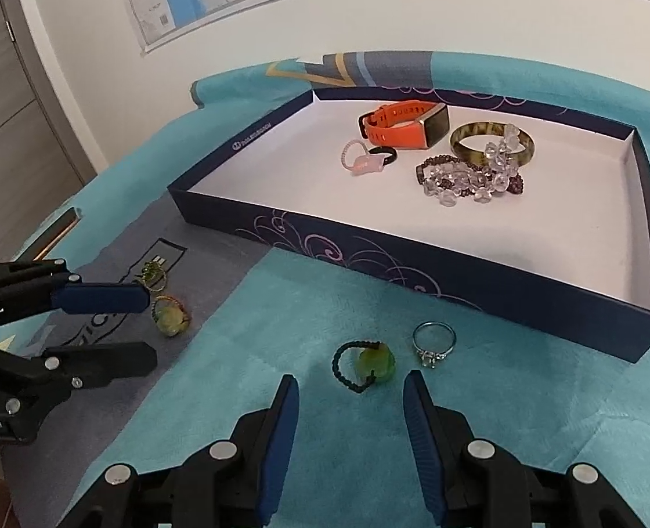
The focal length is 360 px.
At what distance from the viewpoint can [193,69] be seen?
1.851 feet

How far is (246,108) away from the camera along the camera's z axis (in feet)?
1.52

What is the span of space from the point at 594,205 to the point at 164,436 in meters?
0.26

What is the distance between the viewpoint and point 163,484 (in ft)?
0.22

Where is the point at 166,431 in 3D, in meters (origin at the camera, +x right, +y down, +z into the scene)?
(-0.073, 0.073, 0.136)

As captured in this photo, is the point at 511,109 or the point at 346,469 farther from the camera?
the point at 511,109

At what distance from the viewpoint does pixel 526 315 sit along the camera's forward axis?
0.12 m

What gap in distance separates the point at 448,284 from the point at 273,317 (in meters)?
0.08

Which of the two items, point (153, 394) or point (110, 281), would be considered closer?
point (153, 394)

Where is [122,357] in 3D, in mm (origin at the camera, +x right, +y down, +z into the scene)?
(-89, 39, 133)

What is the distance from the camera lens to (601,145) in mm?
195

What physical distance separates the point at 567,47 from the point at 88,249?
1.589 ft

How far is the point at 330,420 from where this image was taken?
0.408 feet

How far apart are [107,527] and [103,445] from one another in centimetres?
12.0

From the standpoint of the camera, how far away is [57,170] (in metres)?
1.07

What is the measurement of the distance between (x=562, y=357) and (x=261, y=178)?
0.772ft

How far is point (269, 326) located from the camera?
165mm

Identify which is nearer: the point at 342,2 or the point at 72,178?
the point at 342,2

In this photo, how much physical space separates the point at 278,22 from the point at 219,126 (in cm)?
16.9

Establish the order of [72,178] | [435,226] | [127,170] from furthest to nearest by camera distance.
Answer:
[72,178] → [127,170] → [435,226]

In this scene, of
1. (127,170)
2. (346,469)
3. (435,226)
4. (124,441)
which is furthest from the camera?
(127,170)

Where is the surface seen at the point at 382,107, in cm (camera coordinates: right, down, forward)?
(4.6, -13.2, 27.4)

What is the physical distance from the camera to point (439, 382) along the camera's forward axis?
0.12m
